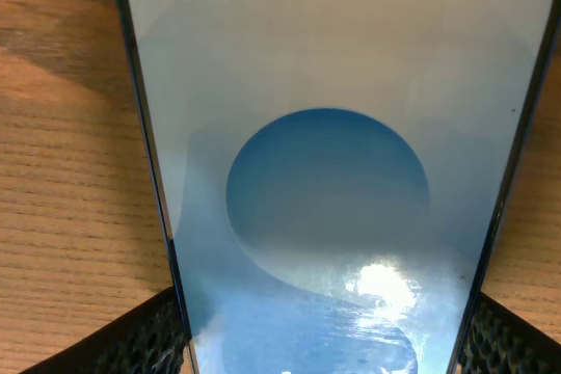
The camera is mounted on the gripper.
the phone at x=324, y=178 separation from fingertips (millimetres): 44
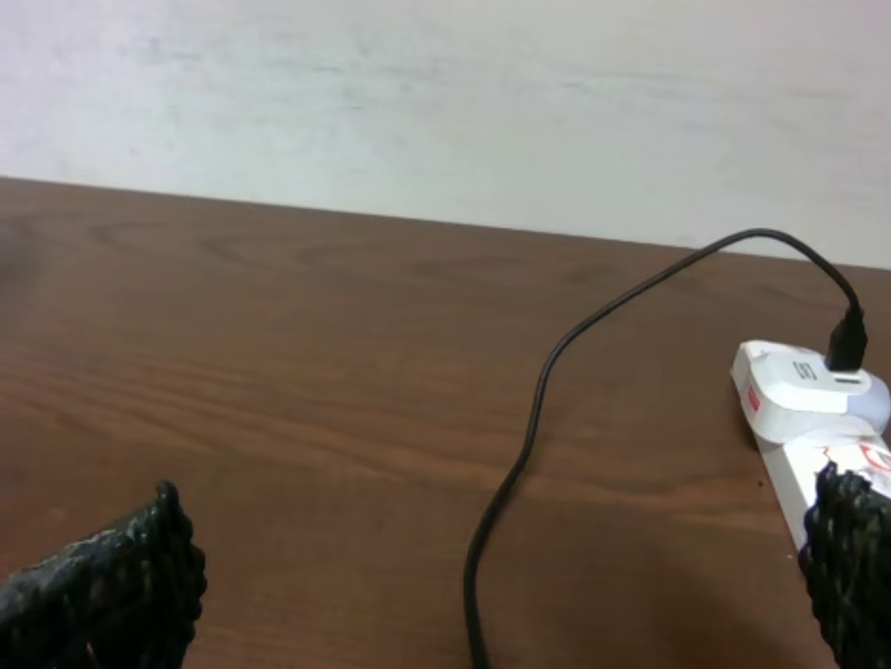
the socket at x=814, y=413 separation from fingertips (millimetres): 277
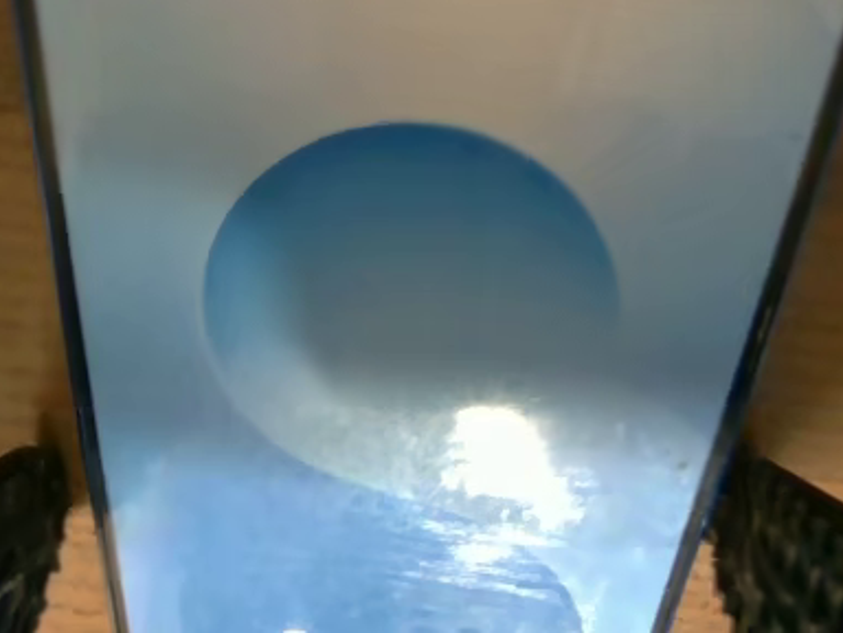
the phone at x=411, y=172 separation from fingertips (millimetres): 47
